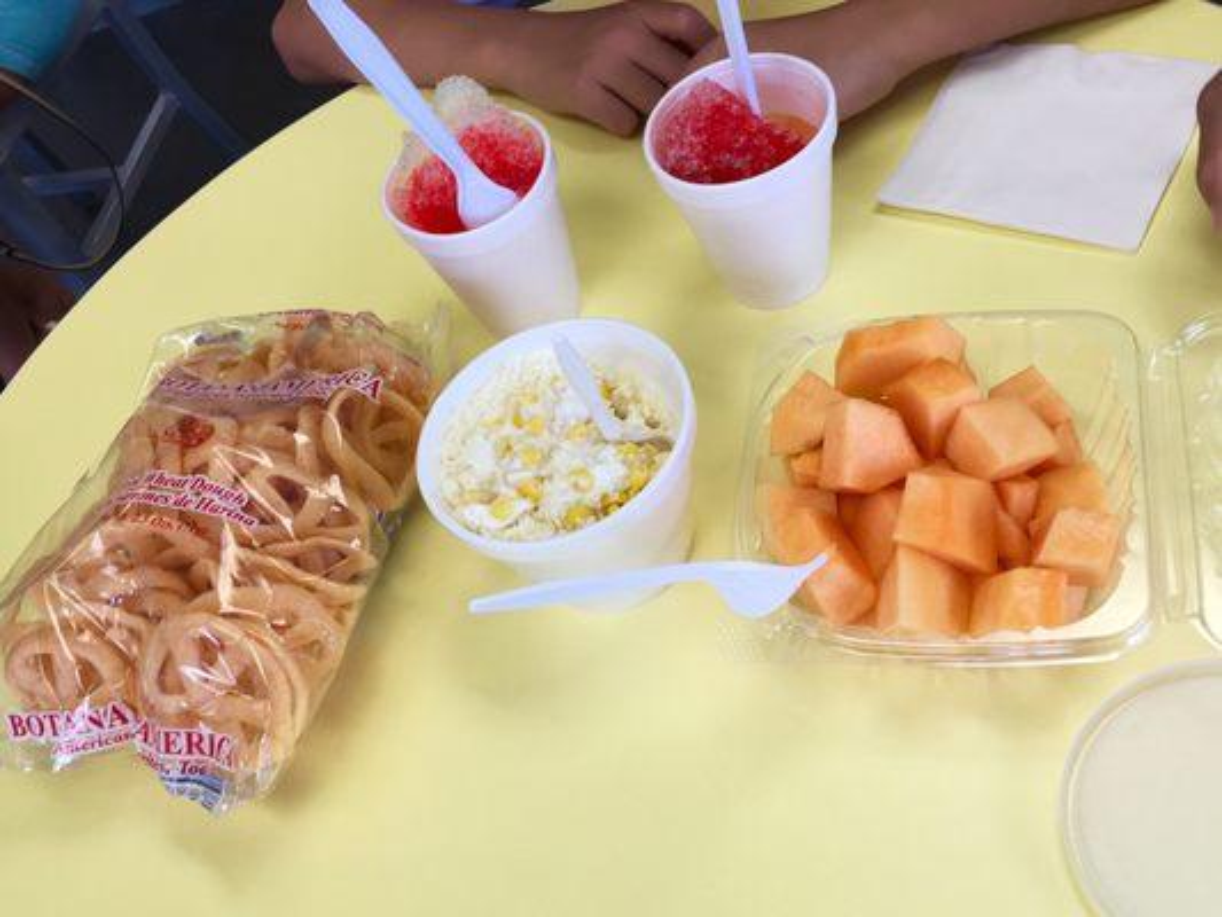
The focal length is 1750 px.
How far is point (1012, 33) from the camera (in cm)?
83.9
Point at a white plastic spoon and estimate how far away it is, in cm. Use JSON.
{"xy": [723, 576], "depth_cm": 64.8}
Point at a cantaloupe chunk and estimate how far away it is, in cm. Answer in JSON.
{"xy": [893, 354], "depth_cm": 71.4}
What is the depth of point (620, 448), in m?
0.71
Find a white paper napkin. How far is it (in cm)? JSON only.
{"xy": [1053, 140], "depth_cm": 81.0}
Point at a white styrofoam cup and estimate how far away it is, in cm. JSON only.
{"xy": [629, 523], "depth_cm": 68.1}
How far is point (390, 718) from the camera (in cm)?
73.8
